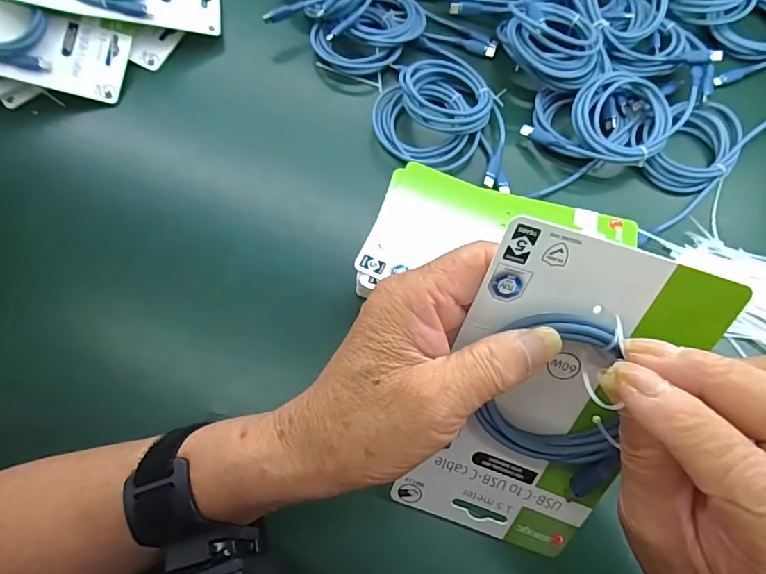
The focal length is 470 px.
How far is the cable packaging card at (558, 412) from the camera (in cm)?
22.8
